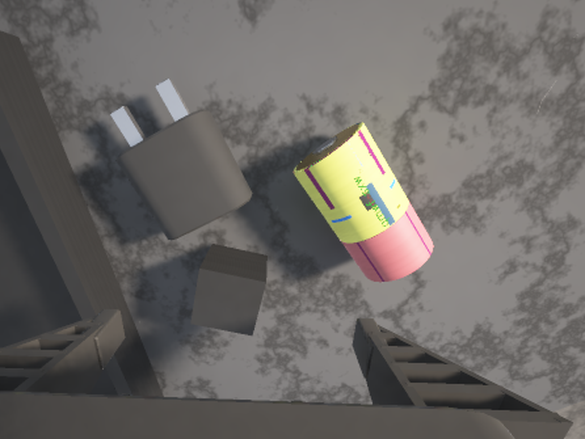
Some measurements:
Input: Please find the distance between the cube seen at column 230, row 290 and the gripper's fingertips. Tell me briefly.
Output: 2.1 cm from the fingertips.
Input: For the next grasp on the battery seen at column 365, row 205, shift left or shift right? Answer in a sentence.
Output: The answer is right.
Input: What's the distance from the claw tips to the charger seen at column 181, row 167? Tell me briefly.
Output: My estimate: 6.7 cm.
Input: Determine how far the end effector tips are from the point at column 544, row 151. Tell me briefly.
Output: Around 15.9 cm, I'd say.
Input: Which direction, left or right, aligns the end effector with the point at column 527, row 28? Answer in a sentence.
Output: The answer is right.
